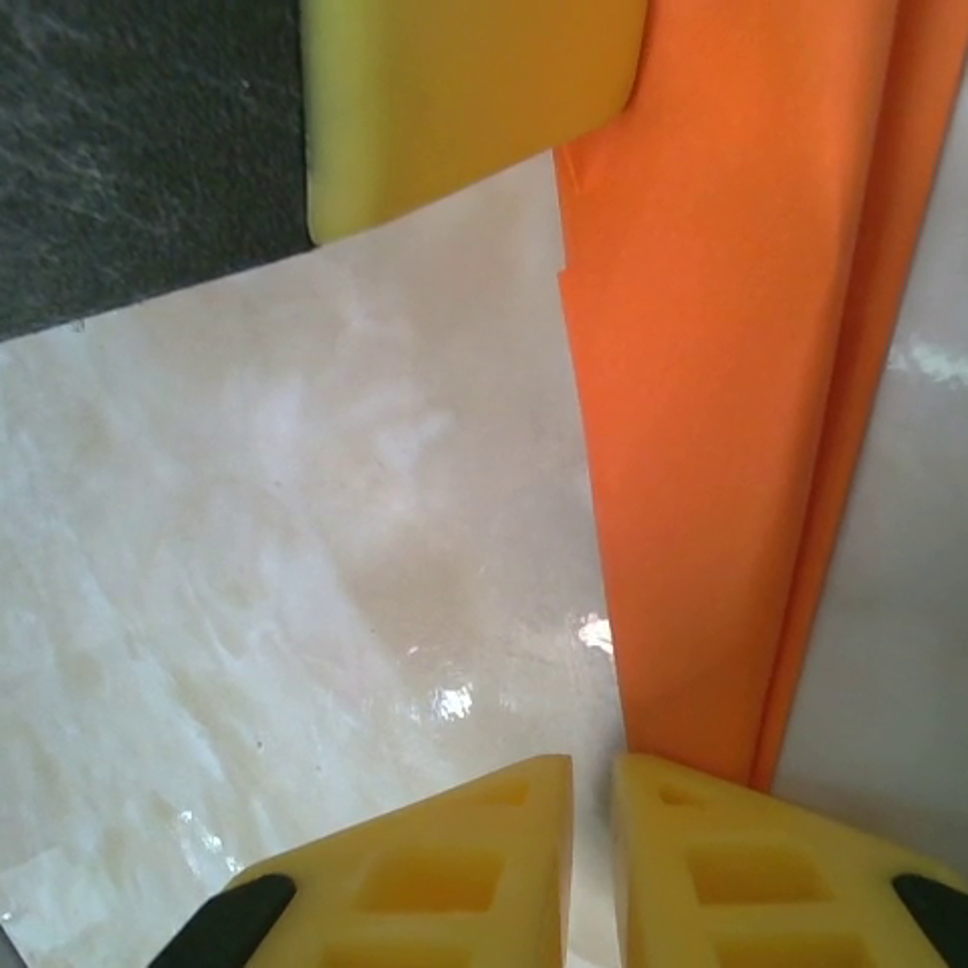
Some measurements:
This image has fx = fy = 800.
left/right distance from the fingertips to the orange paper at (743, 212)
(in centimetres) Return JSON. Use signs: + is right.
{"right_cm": 1.4}
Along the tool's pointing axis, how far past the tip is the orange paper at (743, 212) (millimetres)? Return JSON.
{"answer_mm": 12}
